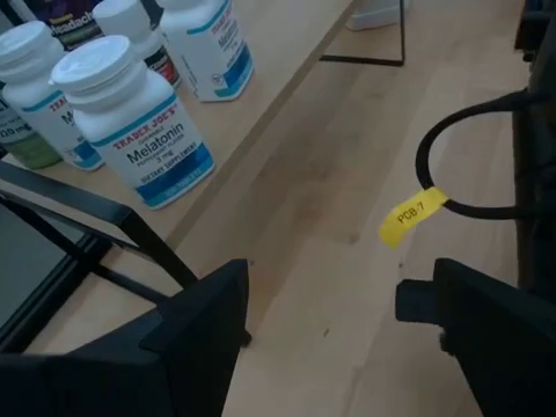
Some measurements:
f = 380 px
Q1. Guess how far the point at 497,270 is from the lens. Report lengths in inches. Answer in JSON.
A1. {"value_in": 11.5}

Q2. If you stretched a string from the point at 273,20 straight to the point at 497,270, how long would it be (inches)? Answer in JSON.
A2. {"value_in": 11.6}

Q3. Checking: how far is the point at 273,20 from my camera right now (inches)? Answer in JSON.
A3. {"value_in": 13.6}

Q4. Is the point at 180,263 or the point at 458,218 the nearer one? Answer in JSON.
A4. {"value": "point at 180,263"}

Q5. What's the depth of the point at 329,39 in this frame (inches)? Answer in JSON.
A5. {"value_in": 12.4}

